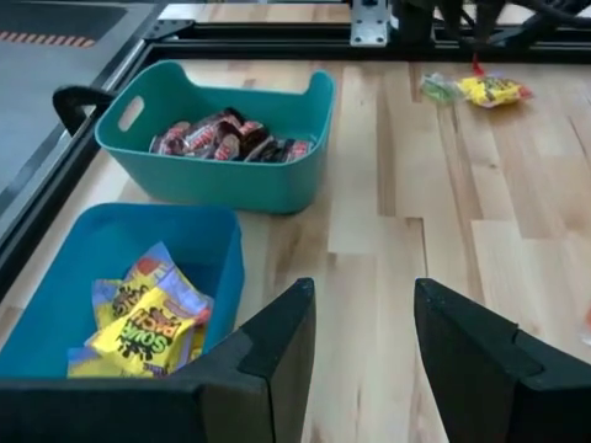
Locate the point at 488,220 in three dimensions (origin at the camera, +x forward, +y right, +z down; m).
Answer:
(0.359, 0.180, -0.001)

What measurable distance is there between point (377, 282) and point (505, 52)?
391mm

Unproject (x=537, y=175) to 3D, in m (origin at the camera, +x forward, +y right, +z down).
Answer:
(0.388, 0.248, -0.047)

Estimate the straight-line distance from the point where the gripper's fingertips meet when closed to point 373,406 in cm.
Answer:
19.7

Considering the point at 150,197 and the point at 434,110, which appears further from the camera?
the point at 434,110

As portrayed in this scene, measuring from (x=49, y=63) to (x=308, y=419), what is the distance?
274.4 centimetres

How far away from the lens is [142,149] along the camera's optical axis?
416 mm

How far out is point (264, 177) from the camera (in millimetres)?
329

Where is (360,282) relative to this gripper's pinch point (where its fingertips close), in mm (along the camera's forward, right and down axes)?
(224, 35, 31)

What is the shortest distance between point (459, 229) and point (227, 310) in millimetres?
218

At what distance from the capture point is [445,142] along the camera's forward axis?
0.43 meters

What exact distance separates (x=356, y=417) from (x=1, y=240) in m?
0.34

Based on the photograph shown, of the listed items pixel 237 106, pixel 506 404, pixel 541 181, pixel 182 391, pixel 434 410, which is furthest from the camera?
pixel 237 106

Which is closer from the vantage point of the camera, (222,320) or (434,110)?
(222,320)

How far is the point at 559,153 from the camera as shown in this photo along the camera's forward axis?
1.326ft

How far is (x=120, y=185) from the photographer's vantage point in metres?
0.43

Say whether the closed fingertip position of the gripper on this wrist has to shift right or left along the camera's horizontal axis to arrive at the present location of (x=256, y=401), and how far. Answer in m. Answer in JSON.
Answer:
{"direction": "left", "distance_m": 0.025}

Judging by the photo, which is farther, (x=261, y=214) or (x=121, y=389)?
(x=261, y=214)

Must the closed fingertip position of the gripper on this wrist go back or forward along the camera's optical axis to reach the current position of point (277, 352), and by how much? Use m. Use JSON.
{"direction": "back", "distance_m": 0.043}

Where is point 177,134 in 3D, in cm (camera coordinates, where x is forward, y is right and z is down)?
(42.4, -12.0, -8.9)

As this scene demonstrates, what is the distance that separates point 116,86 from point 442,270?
0.45 metres

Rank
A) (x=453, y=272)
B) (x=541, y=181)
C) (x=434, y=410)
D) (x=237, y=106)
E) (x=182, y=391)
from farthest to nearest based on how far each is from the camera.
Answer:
(x=237, y=106), (x=541, y=181), (x=453, y=272), (x=434, y=410), (x=182, y=391)

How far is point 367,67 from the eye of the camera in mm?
536

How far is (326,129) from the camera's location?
33.8cm

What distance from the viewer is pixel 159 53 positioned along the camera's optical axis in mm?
584

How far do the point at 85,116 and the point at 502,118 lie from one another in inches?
19.78

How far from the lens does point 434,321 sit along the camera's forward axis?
0.287 ft
